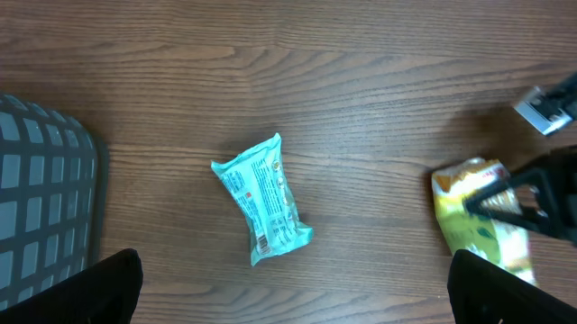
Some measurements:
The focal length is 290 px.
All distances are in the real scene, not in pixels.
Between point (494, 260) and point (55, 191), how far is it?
Roughly 41.0 cm.

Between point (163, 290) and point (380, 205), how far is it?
Roughly 27.6 cm.

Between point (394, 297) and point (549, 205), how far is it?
Roughly 18.5 cm.

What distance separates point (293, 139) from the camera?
About 34.4 cm.

